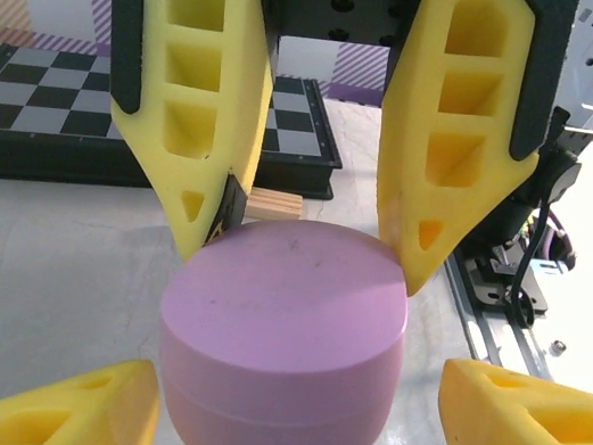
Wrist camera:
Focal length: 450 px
### How far is the point at (132,282) away from the point at (526,389) in cm? Tell me briefly.
About 31.4 cm apart.

### Looking at this photo, what's the depth of the point at (134,389) in cm? Tell me briefly.
Maybe 7.9 cm.

### Estimate the camera's range to the point at (257,191). (in cm) Tell me briefly.
Looks like 42.0 cm.

